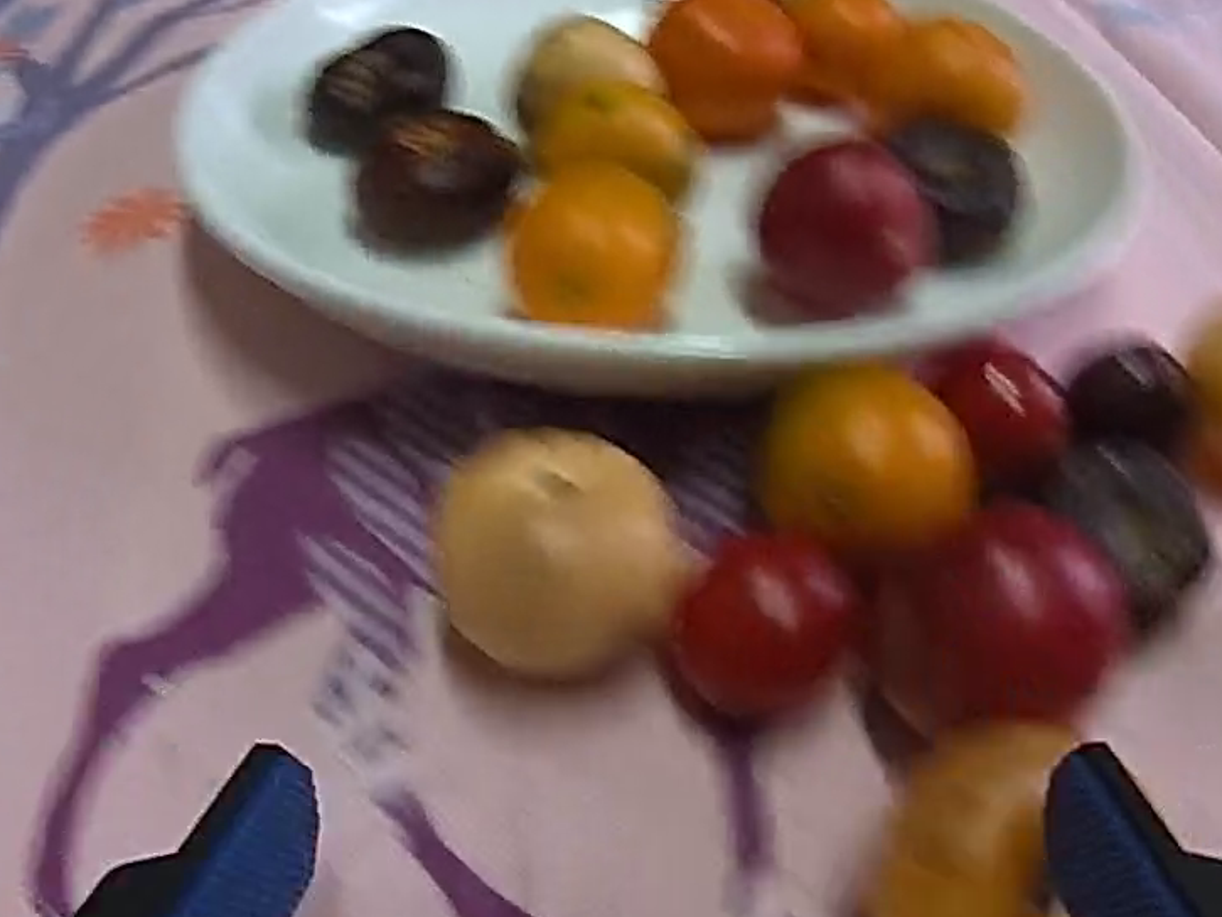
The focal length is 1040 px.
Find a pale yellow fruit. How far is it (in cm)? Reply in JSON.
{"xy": [557, 552], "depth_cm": 15.3}
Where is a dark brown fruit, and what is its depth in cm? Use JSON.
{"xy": [435, 179], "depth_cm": 22.7}
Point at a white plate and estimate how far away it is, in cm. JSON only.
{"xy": [238, 110], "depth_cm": 25.0}
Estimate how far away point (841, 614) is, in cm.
15.9
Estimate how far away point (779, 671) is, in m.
0.156
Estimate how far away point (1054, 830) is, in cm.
11.0
